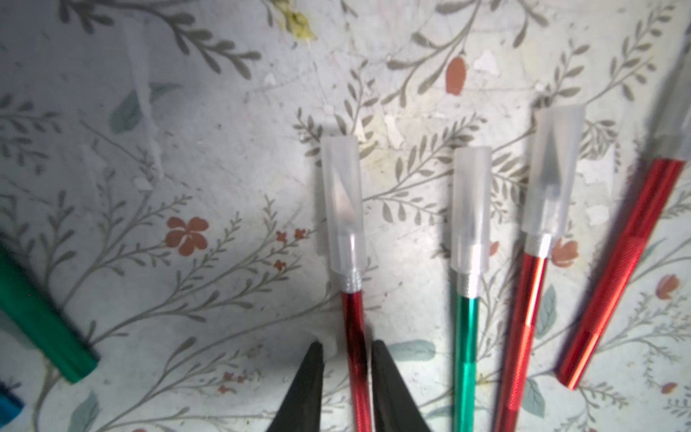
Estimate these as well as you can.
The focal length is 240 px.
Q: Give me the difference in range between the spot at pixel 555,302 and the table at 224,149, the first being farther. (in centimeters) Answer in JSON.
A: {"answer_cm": 2.7}
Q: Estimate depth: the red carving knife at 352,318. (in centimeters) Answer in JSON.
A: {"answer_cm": 8.8}
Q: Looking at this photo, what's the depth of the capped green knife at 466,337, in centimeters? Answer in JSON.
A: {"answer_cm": 9.4}
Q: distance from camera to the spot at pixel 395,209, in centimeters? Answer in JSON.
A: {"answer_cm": 8.7}
